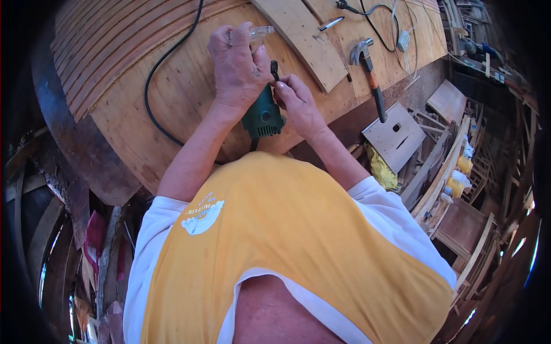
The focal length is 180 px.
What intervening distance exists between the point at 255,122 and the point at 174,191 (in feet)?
0.65

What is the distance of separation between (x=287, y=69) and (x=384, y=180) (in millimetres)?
1539

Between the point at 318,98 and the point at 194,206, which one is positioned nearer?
the point at 194,206

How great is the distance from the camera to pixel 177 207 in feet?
0.82

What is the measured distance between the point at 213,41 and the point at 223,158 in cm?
26.2

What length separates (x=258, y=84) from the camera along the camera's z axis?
0.817 ft

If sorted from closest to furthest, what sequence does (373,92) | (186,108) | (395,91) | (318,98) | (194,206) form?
1. (194,206)
2. (186,108)
3. (318,98)
4. (373,92)
5. (395,91)

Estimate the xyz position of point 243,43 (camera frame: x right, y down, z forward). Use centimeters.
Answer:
(-4.8, -18.8, 20.4)

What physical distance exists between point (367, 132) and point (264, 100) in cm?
166.4

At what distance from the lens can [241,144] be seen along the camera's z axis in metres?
0.40

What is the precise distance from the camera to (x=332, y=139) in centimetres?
31.5

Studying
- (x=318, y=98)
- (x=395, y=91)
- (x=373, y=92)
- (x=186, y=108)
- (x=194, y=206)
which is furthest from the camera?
(x=395, y=91)

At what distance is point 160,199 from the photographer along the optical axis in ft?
0.83

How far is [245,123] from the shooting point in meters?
0.35

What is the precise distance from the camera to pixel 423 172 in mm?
1242

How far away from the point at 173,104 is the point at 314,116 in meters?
0.28

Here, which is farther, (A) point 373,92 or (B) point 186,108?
(A) point 373,92

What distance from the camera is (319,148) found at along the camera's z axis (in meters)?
0.33

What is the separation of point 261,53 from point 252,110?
114 millimetres

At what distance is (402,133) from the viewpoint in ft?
5.32

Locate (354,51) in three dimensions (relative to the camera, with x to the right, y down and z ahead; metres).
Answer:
(0.229, -0.357, 0.392)

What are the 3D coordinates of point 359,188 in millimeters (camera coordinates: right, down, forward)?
(163, 32, 318)
